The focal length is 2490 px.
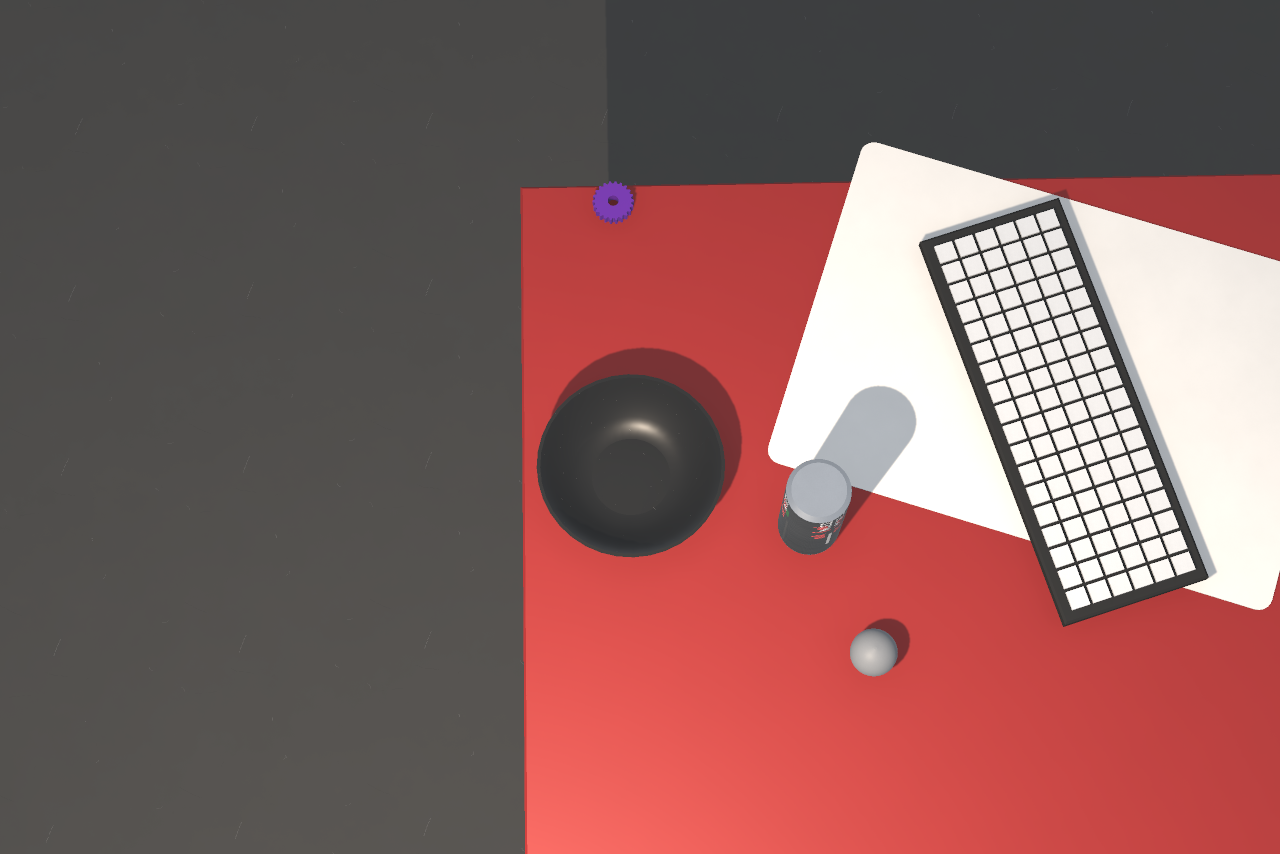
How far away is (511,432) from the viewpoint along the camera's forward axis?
2.77 m

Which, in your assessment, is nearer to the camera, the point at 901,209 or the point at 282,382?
the point at 901,209

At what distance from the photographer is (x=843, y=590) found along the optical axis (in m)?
2.11

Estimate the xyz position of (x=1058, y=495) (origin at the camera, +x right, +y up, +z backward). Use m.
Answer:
(0.356, -0.058, -2.115)

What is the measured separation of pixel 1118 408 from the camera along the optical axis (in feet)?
7.01

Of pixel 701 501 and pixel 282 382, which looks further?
pixel 282 382

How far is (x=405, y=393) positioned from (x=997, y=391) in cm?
85.9

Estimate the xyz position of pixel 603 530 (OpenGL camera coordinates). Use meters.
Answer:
(-0.031, -0.088, -2.111)

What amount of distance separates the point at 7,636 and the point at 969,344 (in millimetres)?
1164

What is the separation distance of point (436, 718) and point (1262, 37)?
1.23 meters

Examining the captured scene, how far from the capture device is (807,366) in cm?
216.1

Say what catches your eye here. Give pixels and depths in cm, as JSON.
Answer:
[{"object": "keyboard", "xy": [1062, 412], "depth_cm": 213.3}, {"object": "gear", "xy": [610, 195], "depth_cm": 219.1}]

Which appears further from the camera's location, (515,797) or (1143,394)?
(515,797)

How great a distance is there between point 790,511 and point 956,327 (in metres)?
0.26

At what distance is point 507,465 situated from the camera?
108.65 inches

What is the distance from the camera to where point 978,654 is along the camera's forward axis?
2.10m

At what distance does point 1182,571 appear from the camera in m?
2.10

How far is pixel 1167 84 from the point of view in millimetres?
2873
